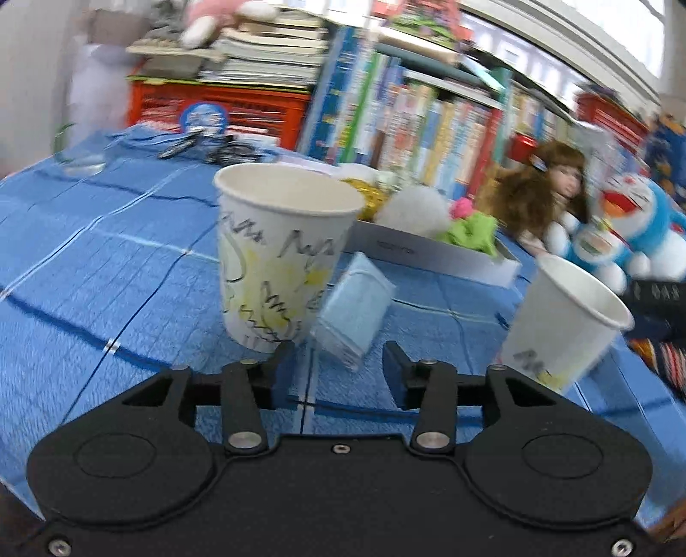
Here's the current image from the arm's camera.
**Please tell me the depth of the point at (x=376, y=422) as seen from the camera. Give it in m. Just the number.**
0.149

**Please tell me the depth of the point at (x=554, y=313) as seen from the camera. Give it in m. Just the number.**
0.142

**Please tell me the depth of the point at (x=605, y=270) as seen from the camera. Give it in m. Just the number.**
0.333

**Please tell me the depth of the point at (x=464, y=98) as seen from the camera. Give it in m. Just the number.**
0.526

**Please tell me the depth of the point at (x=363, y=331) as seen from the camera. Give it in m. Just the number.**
0.190

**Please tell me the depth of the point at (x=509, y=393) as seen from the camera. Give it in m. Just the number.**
0.074

